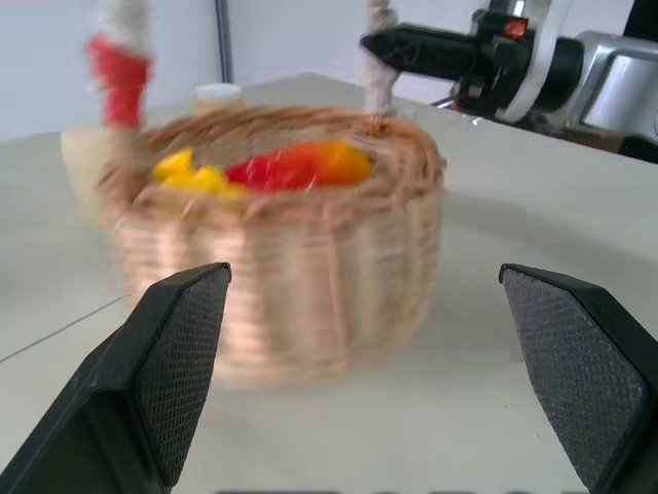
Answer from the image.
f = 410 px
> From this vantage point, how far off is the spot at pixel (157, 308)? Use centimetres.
7.2
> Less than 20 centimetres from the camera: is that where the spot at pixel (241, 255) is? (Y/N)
Y
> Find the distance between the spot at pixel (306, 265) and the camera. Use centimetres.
16.9
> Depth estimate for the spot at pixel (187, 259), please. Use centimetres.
17.3
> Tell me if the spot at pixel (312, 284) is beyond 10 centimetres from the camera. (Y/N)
Y
